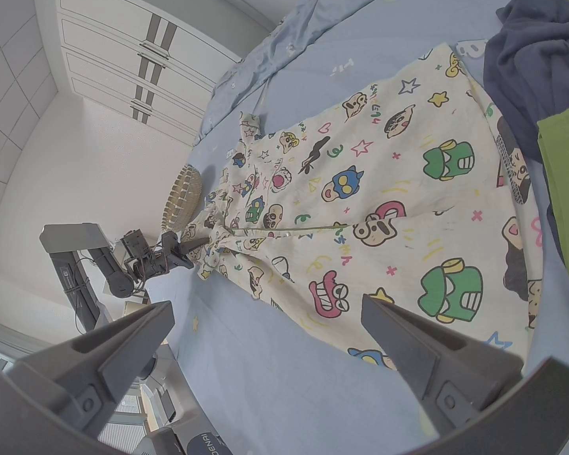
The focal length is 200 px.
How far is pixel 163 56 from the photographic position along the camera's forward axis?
38.17 inches

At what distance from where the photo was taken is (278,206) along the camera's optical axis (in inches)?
12.20

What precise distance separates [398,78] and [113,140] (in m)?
2.878

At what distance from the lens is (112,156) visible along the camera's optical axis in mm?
1918

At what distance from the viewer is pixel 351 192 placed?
225mm

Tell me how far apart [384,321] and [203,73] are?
66.23 inches

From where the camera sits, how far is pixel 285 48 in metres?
0.471

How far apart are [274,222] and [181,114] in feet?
6.484

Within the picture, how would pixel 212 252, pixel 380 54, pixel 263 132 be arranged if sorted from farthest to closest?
pixel 263 132
pixel 212 252
pixel 380 54

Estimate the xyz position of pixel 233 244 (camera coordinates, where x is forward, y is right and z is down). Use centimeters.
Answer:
(32.7, -8.4, 2.9)

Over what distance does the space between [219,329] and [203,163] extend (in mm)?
729

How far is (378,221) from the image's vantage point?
0.566 ft

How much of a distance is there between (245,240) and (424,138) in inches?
10.33

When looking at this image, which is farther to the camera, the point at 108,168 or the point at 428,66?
the point at 108,168

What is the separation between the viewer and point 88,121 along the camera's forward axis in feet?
5.101

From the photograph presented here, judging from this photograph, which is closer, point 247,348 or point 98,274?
point 247,348

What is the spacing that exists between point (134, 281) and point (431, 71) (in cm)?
66.3

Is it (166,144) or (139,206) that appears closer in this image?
(166,144)

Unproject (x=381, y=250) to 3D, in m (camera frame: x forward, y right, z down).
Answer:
(0.176, 0.087, 0.022)

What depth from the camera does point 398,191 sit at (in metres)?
0.184

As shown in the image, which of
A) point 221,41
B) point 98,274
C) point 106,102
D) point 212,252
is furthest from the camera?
point 98,274

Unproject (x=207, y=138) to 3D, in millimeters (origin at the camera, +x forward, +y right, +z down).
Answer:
(964, -403, -465)

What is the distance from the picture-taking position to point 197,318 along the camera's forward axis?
410 mm
